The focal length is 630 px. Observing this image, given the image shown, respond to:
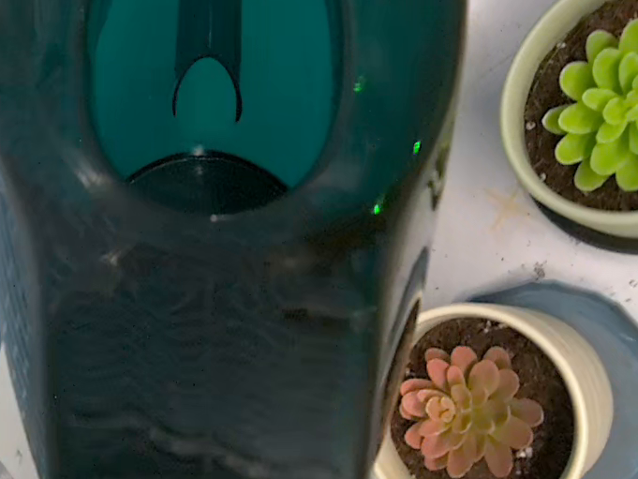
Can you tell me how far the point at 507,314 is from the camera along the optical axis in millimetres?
309

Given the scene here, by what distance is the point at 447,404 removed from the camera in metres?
0.326

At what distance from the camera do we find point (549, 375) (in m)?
0.315

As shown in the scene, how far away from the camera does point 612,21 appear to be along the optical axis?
1.035ft

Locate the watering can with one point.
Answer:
(217, 290)
